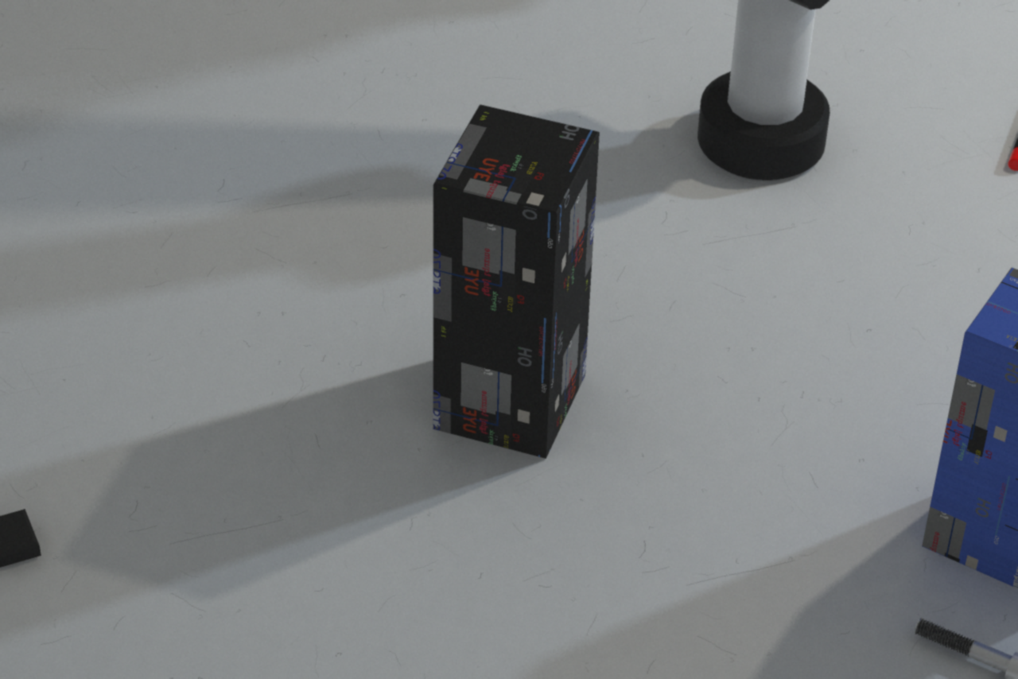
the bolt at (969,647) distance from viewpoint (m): 1.33
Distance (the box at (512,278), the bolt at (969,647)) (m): 0.31
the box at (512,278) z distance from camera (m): 1.35
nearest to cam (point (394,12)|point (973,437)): point (973,437)
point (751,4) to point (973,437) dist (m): 0.36
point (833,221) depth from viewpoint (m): 1.59
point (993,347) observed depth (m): 1.27
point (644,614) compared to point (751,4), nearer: point (644,614)
